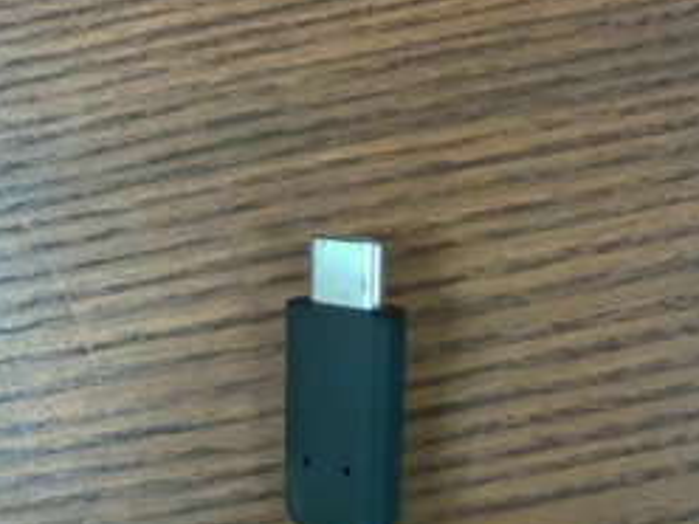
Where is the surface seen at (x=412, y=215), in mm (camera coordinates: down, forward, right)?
(-5, 92, 6)

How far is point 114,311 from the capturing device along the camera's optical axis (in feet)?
0.310

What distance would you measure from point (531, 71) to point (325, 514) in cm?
4.8

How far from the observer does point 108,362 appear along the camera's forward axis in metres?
0.095

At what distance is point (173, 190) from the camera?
0.093 meters

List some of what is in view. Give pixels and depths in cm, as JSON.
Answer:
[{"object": "charger", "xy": [348, 418], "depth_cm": 8.5}]

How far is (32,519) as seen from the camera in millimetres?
96

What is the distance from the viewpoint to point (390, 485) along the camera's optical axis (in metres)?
0.087

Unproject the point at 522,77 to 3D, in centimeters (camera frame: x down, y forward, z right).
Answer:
(-1.8, 9.1, 1.7)

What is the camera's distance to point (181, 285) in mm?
94

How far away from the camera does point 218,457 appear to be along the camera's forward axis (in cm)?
9.5

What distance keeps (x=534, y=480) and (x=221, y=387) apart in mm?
33

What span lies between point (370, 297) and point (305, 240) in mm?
12

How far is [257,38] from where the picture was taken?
0.092 m
